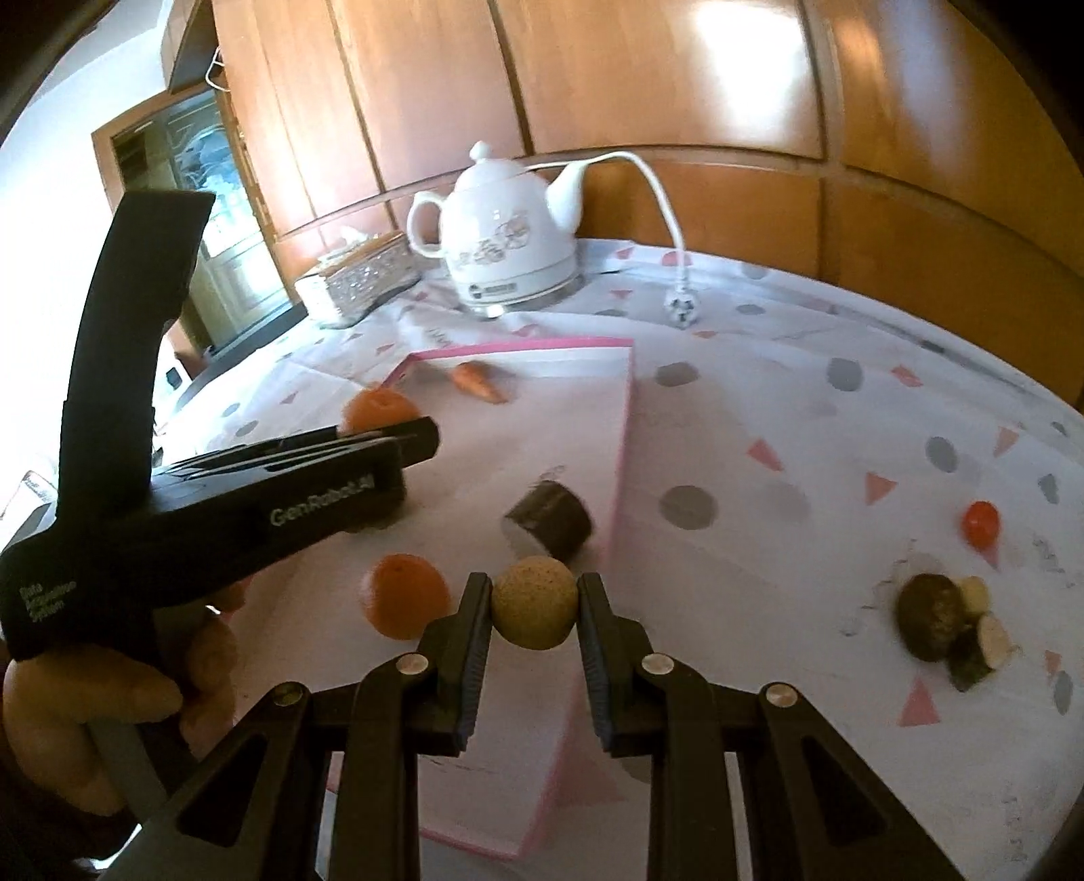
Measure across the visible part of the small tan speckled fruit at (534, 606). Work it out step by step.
Real size ≈ 2.6 cm
Edge pixels: (534, 556), (534, 649)
Size in pixels = 649 − 556 = 93 px
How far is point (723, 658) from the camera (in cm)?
14.8
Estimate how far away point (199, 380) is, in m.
0.649
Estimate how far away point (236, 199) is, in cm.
254.3
